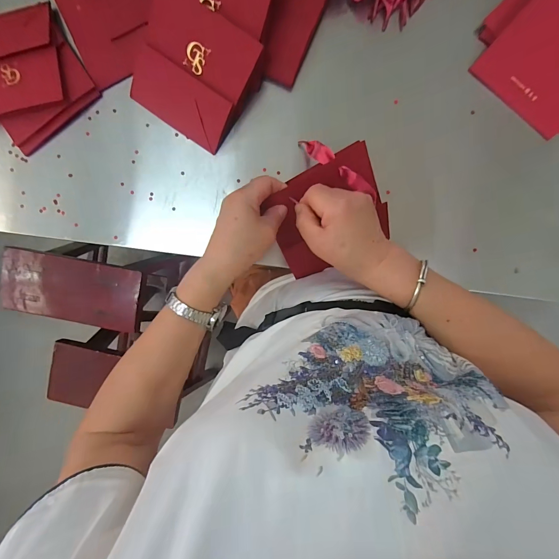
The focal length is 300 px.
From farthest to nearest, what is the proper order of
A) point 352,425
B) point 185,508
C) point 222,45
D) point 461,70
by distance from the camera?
point 461,70 > point 222,45 > point 352,425 > point 185,508

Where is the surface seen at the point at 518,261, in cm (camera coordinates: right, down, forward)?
(37.5, -2.9, 48.5)

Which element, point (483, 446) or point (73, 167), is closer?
point (483, 446)

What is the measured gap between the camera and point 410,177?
0.487 m

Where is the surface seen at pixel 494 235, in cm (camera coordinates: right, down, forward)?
(33.2, -6.9, 47.7)

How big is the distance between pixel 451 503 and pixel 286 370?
11.4 centimetres

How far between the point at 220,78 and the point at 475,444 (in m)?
0.437

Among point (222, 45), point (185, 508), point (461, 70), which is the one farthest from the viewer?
point (461, 70)

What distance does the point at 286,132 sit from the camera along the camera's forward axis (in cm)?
42.6

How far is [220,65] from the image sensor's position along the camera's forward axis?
0.370 metres

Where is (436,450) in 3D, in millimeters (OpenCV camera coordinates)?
(85, 93, 167)

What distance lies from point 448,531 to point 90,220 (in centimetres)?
49.8

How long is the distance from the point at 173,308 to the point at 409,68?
1.463 ft

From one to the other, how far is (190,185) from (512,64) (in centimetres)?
44.3

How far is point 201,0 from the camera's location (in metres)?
0.354

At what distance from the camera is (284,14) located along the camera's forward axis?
378 millimetres

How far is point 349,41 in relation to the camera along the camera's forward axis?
0.414 metres

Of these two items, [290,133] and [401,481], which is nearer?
[401,481]

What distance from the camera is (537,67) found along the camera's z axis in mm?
379

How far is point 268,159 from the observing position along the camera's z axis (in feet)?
1.387

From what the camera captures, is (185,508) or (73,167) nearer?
(185,508)

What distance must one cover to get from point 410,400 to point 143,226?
1.282 feet

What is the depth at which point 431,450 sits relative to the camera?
0.549 feet
